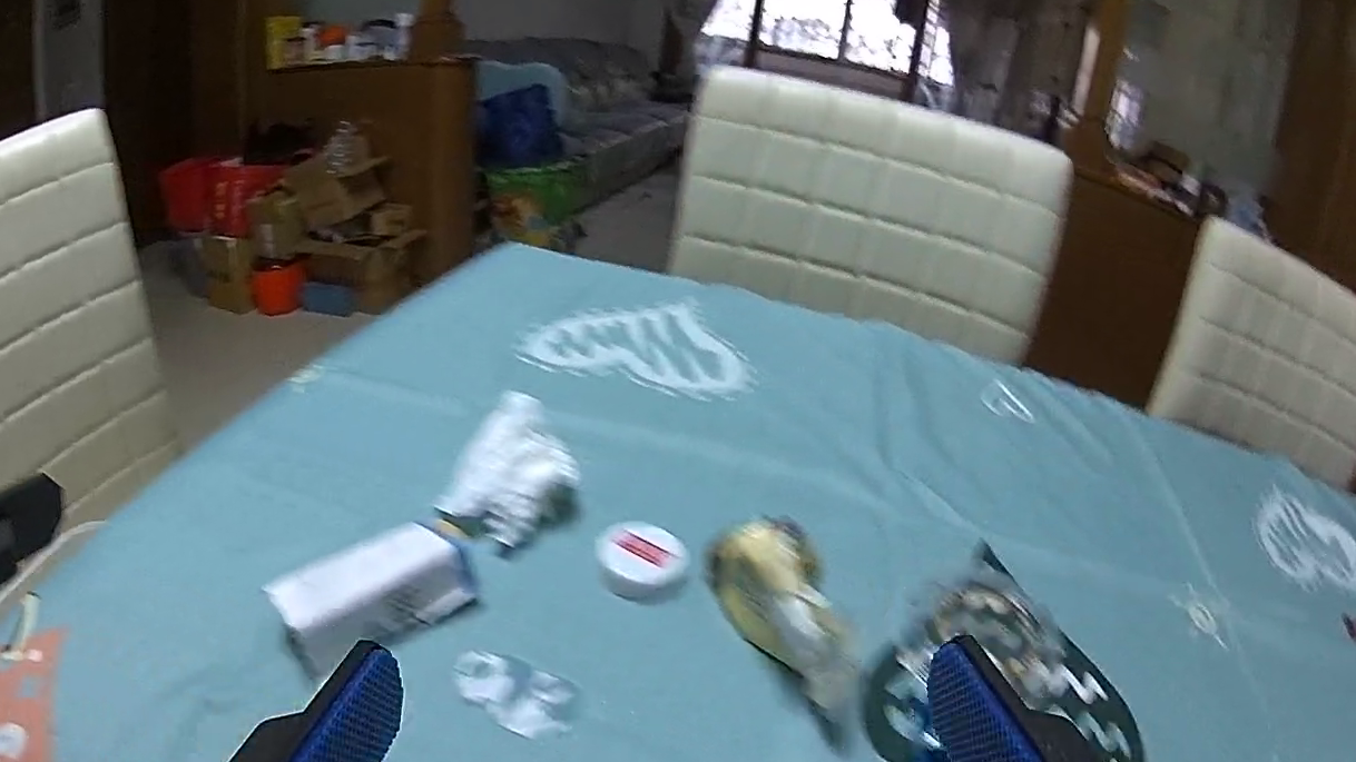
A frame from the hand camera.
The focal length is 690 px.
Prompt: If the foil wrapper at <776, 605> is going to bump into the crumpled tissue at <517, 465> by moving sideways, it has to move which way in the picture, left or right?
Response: left

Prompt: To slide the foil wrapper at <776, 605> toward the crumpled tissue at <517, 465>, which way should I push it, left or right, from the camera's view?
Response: left

